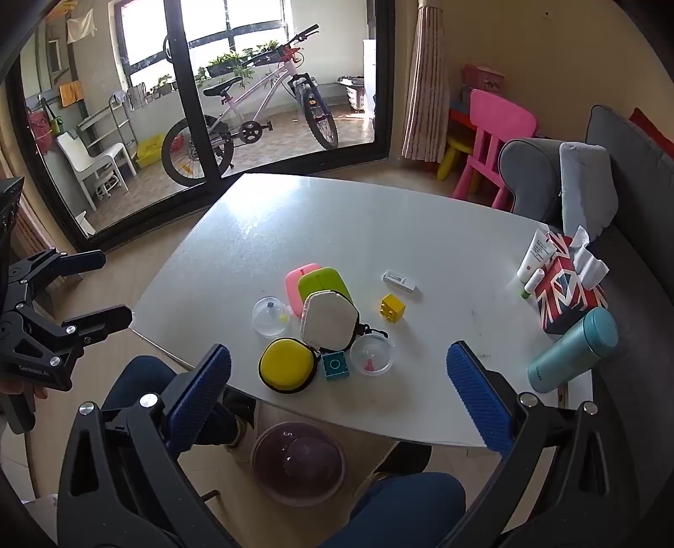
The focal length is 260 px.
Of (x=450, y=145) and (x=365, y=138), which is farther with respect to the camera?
(x=365, y=138)

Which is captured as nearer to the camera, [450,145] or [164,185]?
[450,145]

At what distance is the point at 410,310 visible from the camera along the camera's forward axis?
1.303ft

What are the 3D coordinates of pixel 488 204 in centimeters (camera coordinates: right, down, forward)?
(86.2, -39.4, 126.5)

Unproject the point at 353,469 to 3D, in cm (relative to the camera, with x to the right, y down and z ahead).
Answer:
(4.6, 56.0, 58.3)

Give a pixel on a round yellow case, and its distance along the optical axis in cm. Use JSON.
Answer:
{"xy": [287, 366], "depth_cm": 32.0}

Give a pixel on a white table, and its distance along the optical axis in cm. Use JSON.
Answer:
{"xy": [295, 219], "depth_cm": 55.1}

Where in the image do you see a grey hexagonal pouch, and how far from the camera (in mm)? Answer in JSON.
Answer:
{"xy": [329, 323], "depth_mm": 354}

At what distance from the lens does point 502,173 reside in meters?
0.640

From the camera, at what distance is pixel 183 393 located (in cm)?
7.3

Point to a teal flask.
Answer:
[573,350]

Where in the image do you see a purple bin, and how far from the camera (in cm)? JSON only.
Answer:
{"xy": [299, 462], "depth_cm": 57.9}

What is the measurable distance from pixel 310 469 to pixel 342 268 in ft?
1.857

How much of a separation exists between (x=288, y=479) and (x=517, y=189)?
106.4 centimetres

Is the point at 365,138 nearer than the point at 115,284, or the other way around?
the point at 115,284

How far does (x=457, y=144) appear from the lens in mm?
1204

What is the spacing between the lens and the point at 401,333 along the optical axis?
1.223 feet

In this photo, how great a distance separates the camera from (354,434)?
0.654 m

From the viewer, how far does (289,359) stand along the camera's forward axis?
32.6 cm

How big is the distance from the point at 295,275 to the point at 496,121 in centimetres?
107.8

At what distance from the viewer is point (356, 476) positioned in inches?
22.31

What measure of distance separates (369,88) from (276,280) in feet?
7.471
